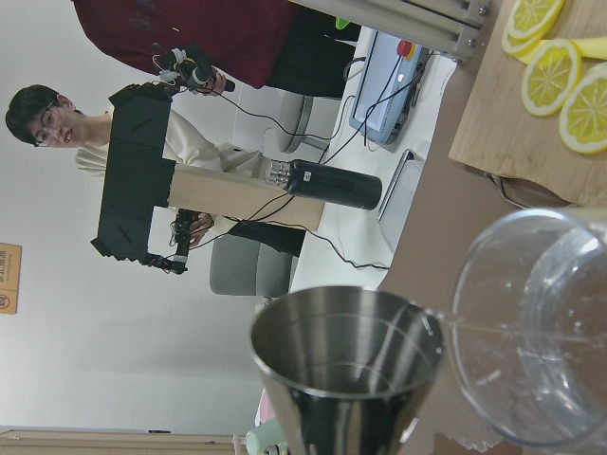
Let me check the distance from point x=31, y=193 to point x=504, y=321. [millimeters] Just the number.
2541
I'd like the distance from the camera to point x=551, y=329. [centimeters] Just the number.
15.5
